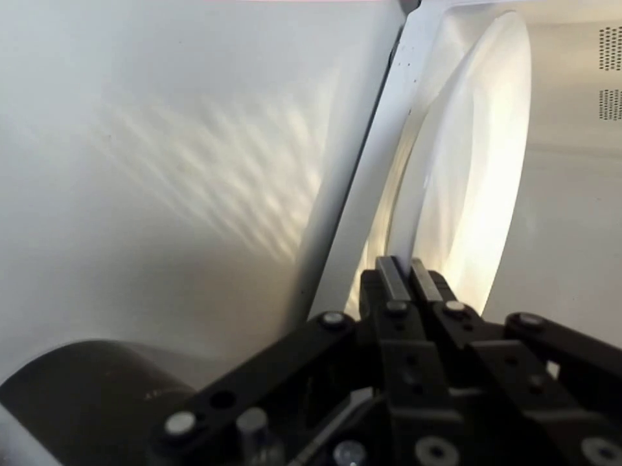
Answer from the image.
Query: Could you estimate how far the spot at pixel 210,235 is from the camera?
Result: 25.5 cm
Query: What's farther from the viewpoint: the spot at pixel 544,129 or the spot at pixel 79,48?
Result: the spot at pixel 544,129
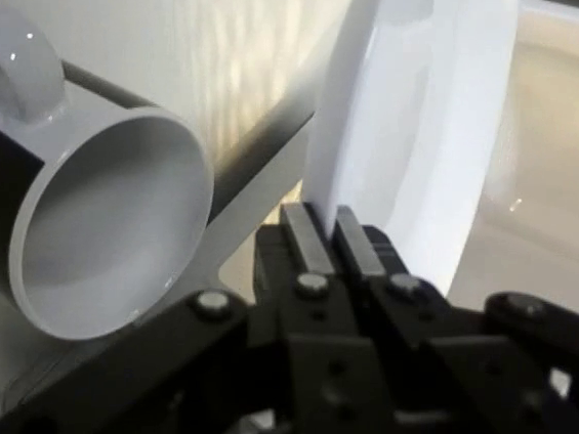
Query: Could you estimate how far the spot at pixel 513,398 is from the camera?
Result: 9.7 cm
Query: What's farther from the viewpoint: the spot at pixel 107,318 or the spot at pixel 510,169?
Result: the spot at pixel 510,169
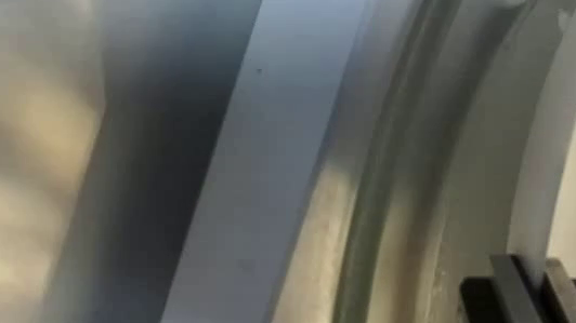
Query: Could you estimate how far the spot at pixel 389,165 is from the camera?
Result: 15.1 cm
